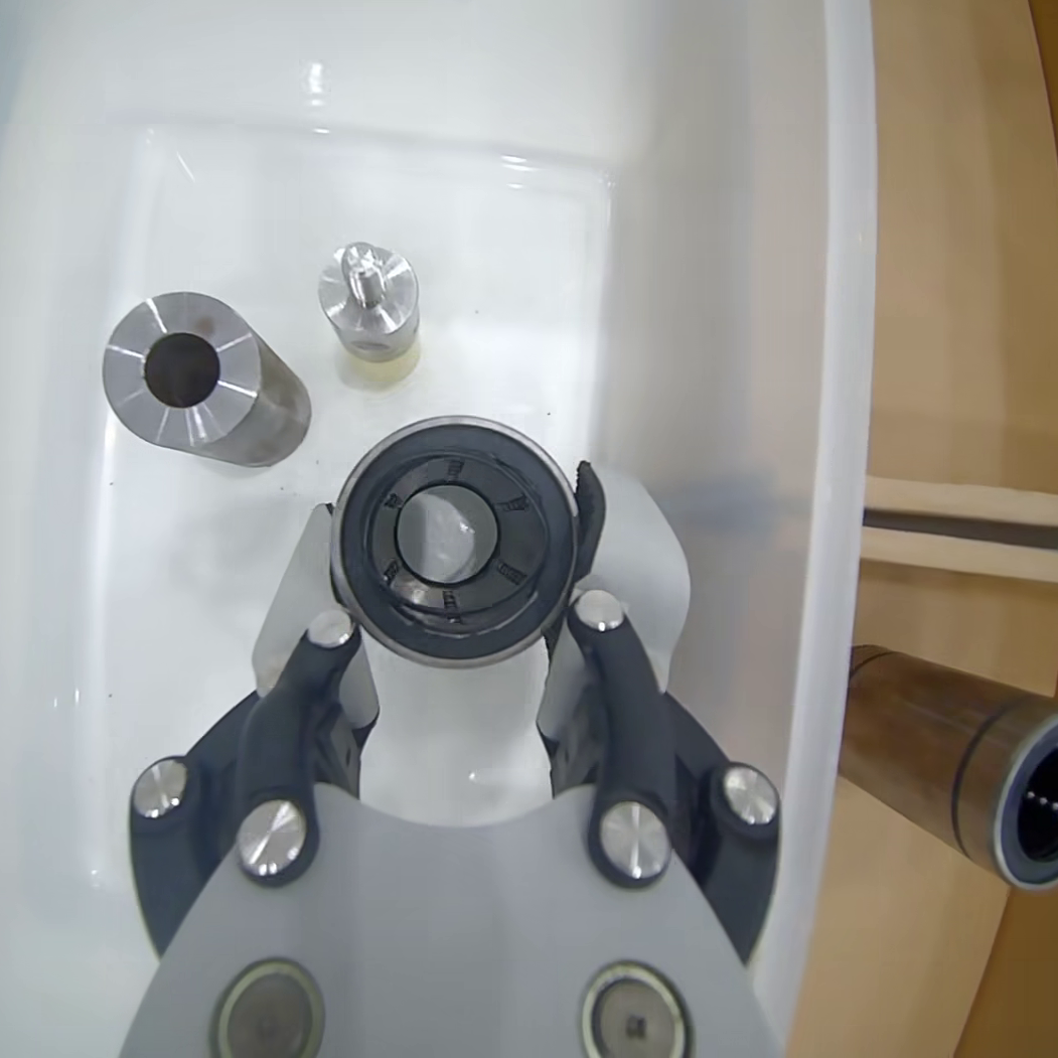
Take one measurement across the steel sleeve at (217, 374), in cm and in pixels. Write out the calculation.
Real size ~ 3.6 cm
Edge pixels: (150, 442), (258, 334)
Apparent size = sqrt((258 - 150)**2 + (442 - 334)**2) = 153 px
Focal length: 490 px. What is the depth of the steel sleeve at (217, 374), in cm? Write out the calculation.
Distance = focal length * real size / apparent size = 490 * 3.6 / 153 = 11.5 cm
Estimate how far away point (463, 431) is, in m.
0.106
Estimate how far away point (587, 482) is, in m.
0.114
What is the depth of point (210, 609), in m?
0.163
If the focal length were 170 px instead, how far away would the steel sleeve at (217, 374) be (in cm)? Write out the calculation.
Distance = focal length * real size / apparent size = 170 * 3.6 / 153 = 4.0 cm
